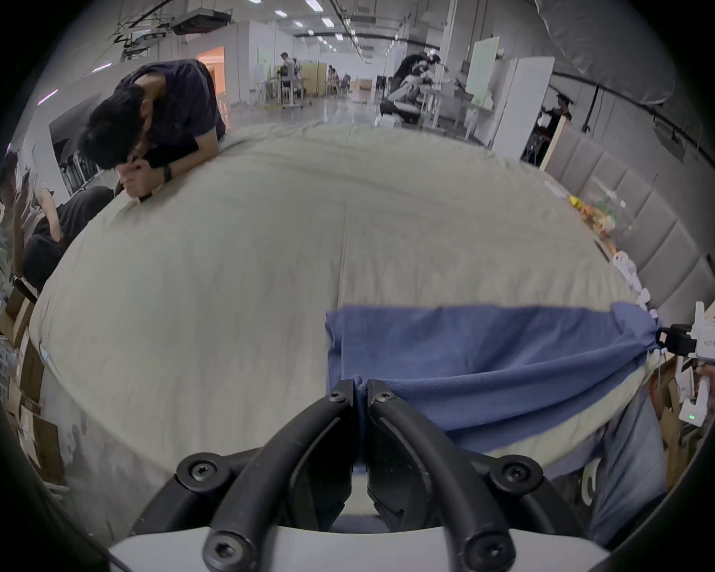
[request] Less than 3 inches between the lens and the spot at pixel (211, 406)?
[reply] No.
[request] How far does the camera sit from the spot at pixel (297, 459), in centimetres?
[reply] Approx. 5.1 centimetres.
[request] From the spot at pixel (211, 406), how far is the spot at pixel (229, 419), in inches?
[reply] Approx. 0.9 inches.
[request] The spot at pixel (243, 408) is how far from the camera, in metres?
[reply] Approx. 0.154 metres.
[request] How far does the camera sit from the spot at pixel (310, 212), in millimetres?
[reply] Approx. 323 millimetres.
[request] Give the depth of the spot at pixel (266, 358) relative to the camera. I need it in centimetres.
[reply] Approx. 18.4 centimetres.
